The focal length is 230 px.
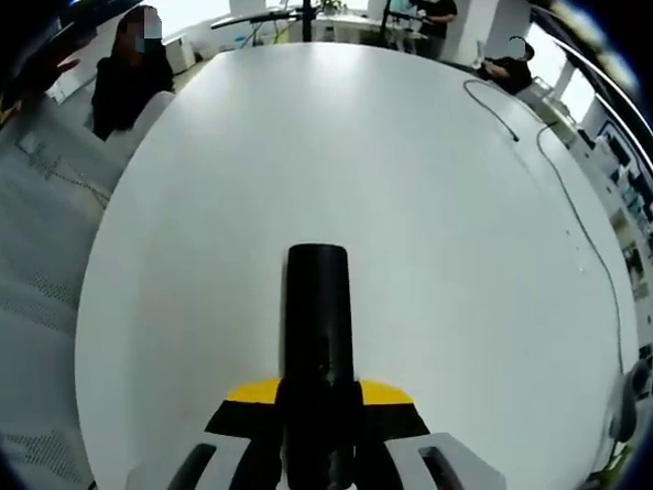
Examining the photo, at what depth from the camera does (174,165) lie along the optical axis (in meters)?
0.21

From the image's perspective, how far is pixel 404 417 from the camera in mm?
65

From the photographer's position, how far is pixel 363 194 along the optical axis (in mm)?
196

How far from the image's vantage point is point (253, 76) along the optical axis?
324 millimetres

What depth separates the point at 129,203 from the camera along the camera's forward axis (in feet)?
0.60

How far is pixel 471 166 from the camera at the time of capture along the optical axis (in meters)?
0.23

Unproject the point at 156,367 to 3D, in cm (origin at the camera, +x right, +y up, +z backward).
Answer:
(-12.3, -8.7, -11.8)

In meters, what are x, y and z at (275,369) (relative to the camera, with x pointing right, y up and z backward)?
(-0.031, -0.078, -0.128)

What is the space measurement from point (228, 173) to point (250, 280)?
0.11 m

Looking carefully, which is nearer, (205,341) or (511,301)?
(205,341)

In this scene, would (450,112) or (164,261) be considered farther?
(450,112)

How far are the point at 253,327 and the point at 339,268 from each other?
6.8cm

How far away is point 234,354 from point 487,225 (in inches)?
9.78

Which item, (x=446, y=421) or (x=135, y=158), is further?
(x=135, y=158)

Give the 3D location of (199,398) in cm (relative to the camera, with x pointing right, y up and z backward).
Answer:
(-8.4, -10.1, -11.3)

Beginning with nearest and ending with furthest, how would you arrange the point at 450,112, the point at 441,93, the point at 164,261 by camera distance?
1. the point at 164,261
2. the point at 450,112
3. the point at 441,93

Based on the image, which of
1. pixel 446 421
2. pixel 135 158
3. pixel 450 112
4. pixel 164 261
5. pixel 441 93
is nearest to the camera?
pixel 446 421

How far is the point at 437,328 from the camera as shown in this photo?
14.5cm

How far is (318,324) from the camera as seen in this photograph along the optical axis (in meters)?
0.12

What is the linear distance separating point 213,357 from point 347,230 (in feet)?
0.44

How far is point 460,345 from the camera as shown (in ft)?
0.46

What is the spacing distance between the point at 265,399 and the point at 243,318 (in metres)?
0.07

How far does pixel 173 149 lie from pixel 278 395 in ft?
0.93
